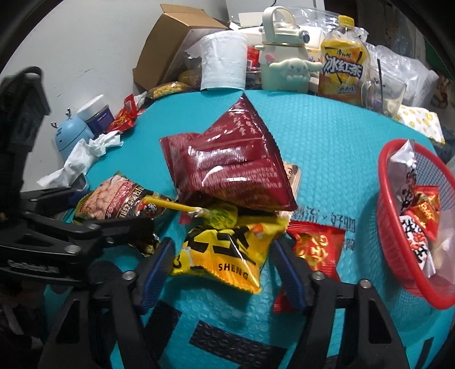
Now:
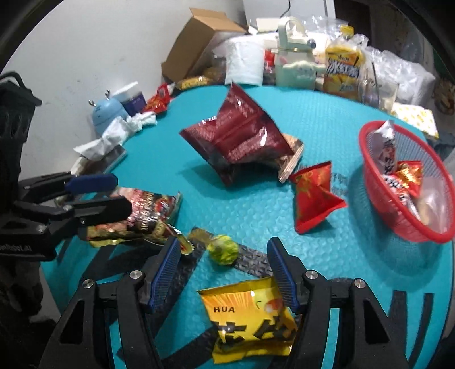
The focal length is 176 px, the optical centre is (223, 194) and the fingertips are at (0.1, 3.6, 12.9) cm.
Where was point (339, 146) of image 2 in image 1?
[345, 170]
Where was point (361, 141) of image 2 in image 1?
[380, 170]
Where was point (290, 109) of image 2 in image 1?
[281, 119]
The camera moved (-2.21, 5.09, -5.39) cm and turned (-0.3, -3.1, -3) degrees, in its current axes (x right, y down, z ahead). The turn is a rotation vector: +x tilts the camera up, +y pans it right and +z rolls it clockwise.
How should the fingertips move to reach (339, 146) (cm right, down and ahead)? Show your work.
Same point in image 1: (345, 170)
Lens distortion: too large to triangulate
Depth ≈ 20.8 cm
Right of the camera ≈ 16.9 cm
Down from the camera ≈ -6.9 cm
Offset = (right, down, depth) - fingertips = (16.9, -6.9, 20.8) - (0.1, 3.6, 12.9) = (16.8, -10.5, 7.9) cm
Is that point where the fingertips would close? no
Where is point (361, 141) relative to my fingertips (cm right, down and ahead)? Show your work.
Same point in image 1: (380, 170)
Lens distortion: too large to triangulate
Depth ≈ 13.6 cm
Right of the camera ≈ 14.4 cm
Down from the camera ≈ -5.6 cm
Offset = (right, down, depth) - fingertips = (14.4, -5.6, 13.6) - (0.1, 3.6, 12.9) = (14.3, -9.2, 0.7) cm
Is that point where the fingertips would close? no
